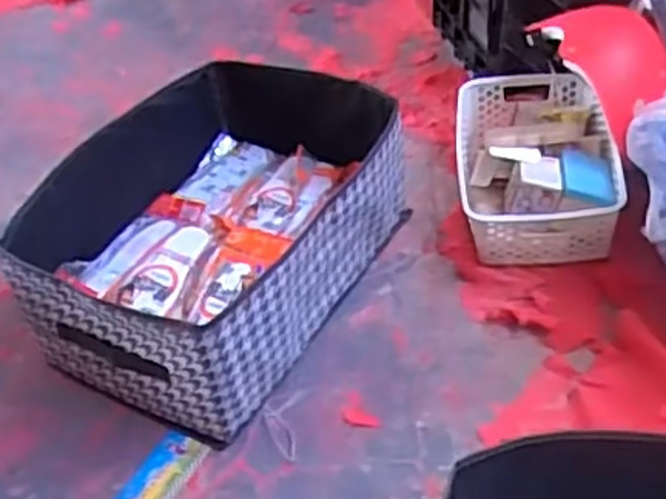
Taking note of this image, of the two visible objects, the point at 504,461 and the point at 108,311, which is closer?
the point at 504,461

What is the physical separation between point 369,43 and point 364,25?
0.061m

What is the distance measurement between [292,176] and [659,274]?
48.6cm

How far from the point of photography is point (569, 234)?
3.536ft

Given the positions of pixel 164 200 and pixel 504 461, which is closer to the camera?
pixel 504 461

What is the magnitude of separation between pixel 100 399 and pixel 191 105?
41.4 cm

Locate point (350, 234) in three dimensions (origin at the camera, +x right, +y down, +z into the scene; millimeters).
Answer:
(21, -17, 1025)

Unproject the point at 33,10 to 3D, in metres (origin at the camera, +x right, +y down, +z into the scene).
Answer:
(-0.590, -0.472, 1.744)

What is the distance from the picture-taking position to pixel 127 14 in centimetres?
167.1

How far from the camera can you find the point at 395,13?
158.8 centimetres

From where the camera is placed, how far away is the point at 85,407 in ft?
3.318

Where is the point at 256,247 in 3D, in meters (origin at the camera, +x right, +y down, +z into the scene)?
(-0.090, -0.003, 1.041)

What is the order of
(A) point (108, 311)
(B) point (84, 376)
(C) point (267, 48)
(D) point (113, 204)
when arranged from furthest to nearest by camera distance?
1. (C) point (267, 48)
2. (D) point (113, 204)
3. (B) point (84, 376)
4. (A) point (108, 311)

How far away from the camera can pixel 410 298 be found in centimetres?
108.7

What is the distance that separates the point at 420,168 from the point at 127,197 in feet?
1.383

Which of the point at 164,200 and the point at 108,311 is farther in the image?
the point at 164,200

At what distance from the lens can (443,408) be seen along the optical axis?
95.8cm

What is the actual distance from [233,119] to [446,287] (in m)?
0.385

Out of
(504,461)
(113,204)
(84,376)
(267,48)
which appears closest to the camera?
(504,461)

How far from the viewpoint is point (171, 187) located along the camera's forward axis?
3.934 feet

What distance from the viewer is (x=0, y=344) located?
1.103 meters

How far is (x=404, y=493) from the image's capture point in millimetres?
883

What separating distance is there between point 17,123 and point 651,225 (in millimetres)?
1001
